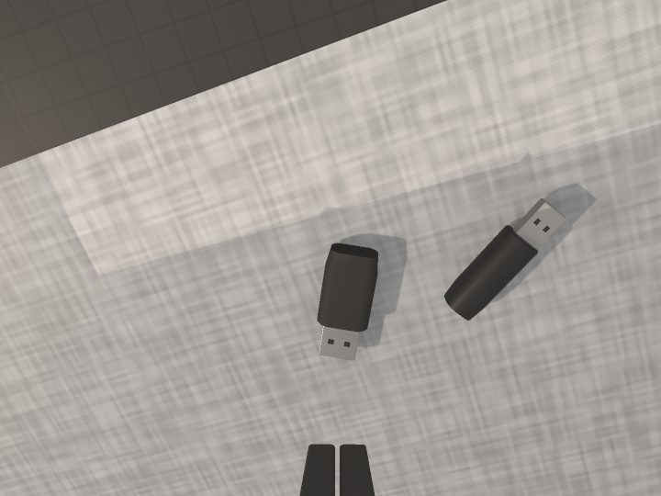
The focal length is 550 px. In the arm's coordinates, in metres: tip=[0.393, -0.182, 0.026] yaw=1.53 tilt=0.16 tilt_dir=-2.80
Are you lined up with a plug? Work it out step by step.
Plug: pixel (346, 298)
Going straight down, the gripper lands at: (352, 291)
Gap right in the image ≈ -0.002 m
Gap up in the image ≈ -0.002 m
Image right, in the arm's axes = (cos(yaw), sin(yaw)) = (cos(1.53), sin(1.53)) = (0.041, 0.999)
Image up, in the arm's axes = (-sin(yaw), cos(yaw)) = (-0.999, 0.041)
Move = gap right × image right + gap up × image up = -0.002 × (0.041, 0.999) + (-0.002) × (-0.999, 0.041) = (0.002, -0.002) m
Goal = tip + move = (0.393, -0.182) + (0.002, -0.002) = (0.395, -0.184) m
Distance to move = √(0.002² + (-0.002)²) = 0.003 m
Lined up (within 0.02 m)? 0.003 < 0.02, so yes
